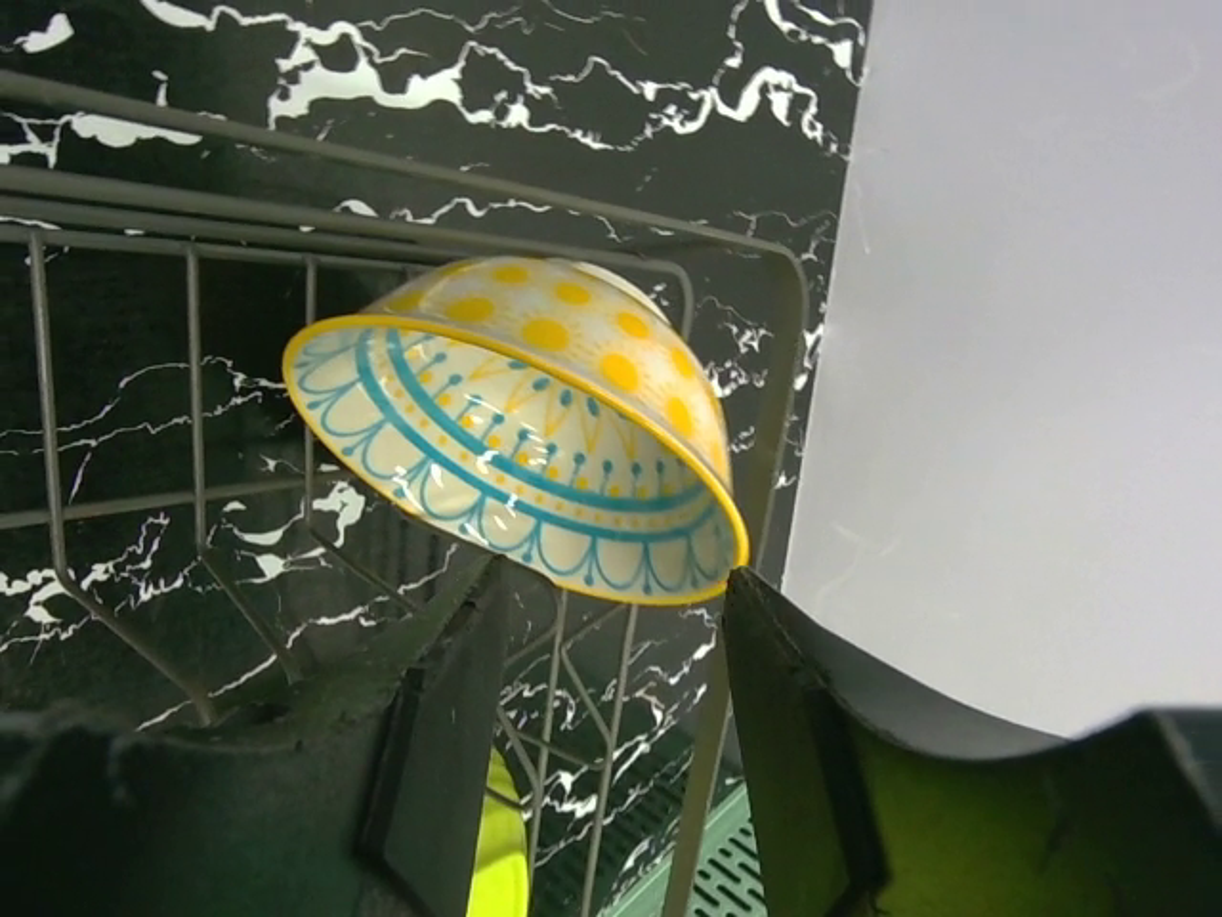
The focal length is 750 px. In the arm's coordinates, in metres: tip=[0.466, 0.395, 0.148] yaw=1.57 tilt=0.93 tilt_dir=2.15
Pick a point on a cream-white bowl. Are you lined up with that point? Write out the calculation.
Cream-white bowl: pixel (527, 421)
Spot straight below the gripper: (343, 441)
Gap right in the image ≈ 0.051 m
Gap up in the image ≈ -0.004 m
Image right, in the arm's axes = (cos(yaw), sin(yaw)) = (cos(1.57), sin(1.57)) = (0.001, 1.000)
Image up, in the arm's axes = (-sin(yaw), cos(yaw)) = (-1.000, 0.001)
Move = gap right × image right + gap up × image up = 0.051 × (0.001, 1.000) + (-0.004) × (-1.000, 0.001) = (0.004, 0.051) m
New position = tip + move = (0.466, 0.395) + (0.004, 0.051) = (0.470, 0.446) m
Distance to move = √(0.004² + 0.051²) = 0.051 m
Lined up (within 0.02 m)? 0.051 ≥ 0.02, so no
